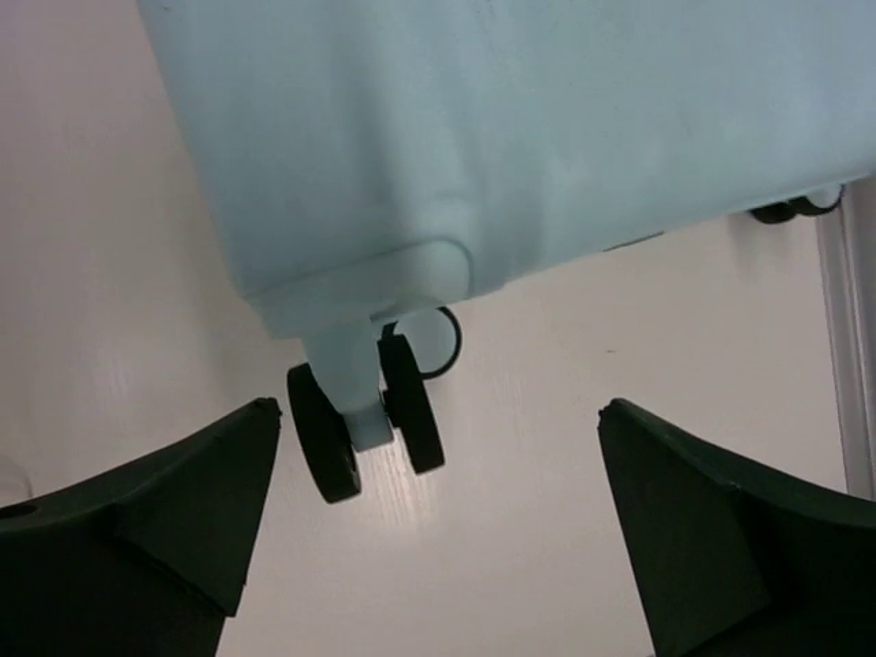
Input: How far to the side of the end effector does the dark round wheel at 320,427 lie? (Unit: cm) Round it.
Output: The horizontal offset in the image from the tool tip to the dark round wheel at 320,427 is 4 centimeters to the left.
